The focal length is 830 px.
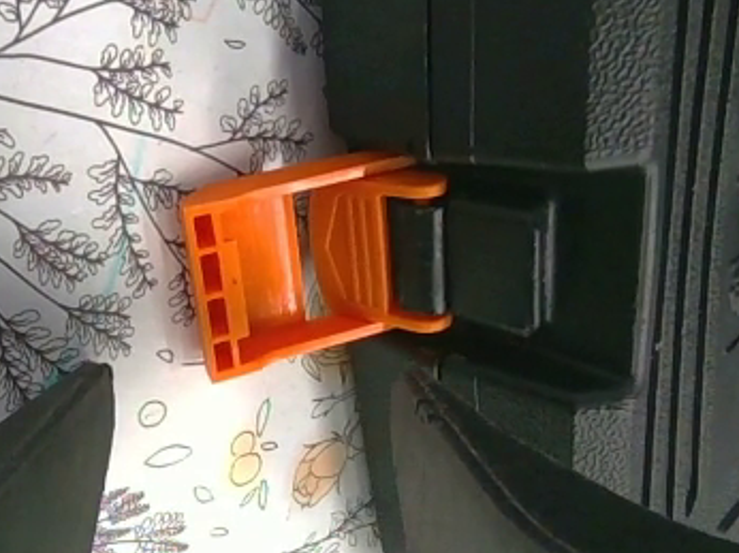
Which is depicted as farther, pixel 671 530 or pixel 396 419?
pixel 396 419

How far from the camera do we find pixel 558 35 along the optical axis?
0.419ft

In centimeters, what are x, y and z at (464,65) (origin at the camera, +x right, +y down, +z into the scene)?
(1.5, -3.5, 13.9)

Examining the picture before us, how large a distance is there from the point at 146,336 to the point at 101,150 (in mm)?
36

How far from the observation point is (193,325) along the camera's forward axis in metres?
0.159

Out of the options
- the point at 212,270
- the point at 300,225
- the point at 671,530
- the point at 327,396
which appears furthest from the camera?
the point at 327,396

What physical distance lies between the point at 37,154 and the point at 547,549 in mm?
96

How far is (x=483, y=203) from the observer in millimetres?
150

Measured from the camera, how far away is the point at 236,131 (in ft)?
0.512

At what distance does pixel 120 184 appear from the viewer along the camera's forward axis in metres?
0.139

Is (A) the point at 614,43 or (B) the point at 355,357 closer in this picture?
(A) the point at 614,43

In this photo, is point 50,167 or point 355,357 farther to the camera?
point 355,357

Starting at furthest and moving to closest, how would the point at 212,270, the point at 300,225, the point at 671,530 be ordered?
1. the point at 300,225
2. the point at 212,270
3. the point at 671,530

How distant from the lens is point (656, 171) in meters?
0.142

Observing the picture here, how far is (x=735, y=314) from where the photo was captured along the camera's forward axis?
19.6cm

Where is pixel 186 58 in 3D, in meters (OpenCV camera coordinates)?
(-0.032, -0.038, 0.144)

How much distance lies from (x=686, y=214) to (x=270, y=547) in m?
0.115

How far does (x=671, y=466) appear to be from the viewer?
0.182 metres

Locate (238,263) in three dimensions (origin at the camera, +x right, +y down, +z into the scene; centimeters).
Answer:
(-2.5, -0.2, 15.4)

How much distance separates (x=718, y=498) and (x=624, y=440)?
70 mm

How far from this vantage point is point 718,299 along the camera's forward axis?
0.604 ft

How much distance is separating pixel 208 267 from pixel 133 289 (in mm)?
14

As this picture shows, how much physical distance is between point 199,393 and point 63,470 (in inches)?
2.21
